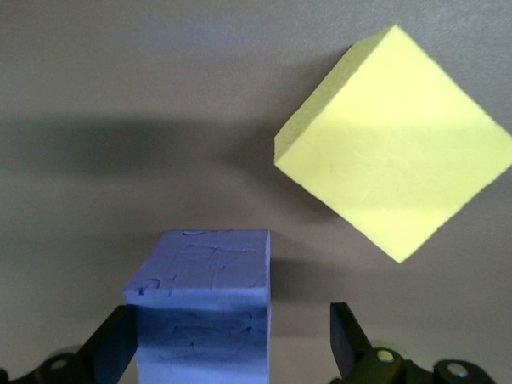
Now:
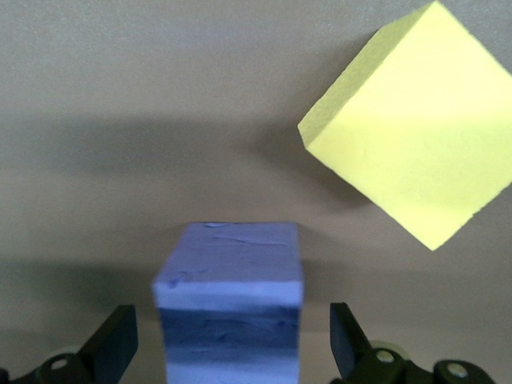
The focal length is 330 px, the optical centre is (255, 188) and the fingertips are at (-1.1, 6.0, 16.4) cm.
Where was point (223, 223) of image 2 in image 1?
[199, 231]
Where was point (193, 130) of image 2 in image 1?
[174, 138]
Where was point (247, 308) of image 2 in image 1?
[215, 314]
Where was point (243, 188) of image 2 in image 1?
[220, 197]
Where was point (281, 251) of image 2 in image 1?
[251, 258]
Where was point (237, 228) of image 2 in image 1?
[211, 236]
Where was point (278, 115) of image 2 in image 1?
[257, 127]
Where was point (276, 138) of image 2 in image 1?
[254, 150]
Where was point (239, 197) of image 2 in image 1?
[216, 206]
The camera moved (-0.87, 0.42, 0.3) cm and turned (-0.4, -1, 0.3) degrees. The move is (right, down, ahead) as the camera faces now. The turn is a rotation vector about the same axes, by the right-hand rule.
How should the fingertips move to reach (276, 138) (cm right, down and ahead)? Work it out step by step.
In image 1: (254, 150)
Lens distortion: small
With the camera's turn undone = (254, 150) rotated by (0.4, 1, -0.3) degrees = (260, 148)
Shift in x = 260 - 276 = -16 px
Pixels from centre = 260 - 255 = 5 px
Depth = (focal length * move right - pixels from centre * move ahead) / shift = (330 * (-0.87) - 5 * 0.3) / (-16) = (-287.1 - 1.5) / (-16) = -288.6 / (-16) = 18.0 cm
Right of the camera = (x - centre x) * depth / focal length = (276 - 255) * 18.0 / 330 = 1.1 cm
Down from the camera = (y - centre y) * depth / focal length = (138 - 188) * 18.0 / 330 = -2.7 cm
From the fingertips = (right, down, depth) - fingertips = (1.1, -2.7, 18.0) - (-1.1, 6.0, 16.4) = (2.2, -8.7, 1.6) cm
If I closed now, would that point be between the fingertips? no
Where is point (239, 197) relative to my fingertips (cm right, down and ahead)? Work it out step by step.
In image 1: (216, 206)
Lens distortion: small, but the shift is too small to rely on once the turn is undone
Depth ~ 18.4 cm
Right of the camera = (x - centre x) * depth / focal length = (239 - 255) * 18.4 / 330 = -0.9 cm
Down from the camera = (y - centre y) * depth / focal length = (197 - 188) * 18.4 / 330 = 0.5 cm
From the fingertips = (right, down, depth) - fingertips = (-0.9, 0.5, 18.4) - (-1.1, 6.0, 16.4) = (0.2, -5.5, 2.0) cm
If I closed now, would that point be between the fingertips? no
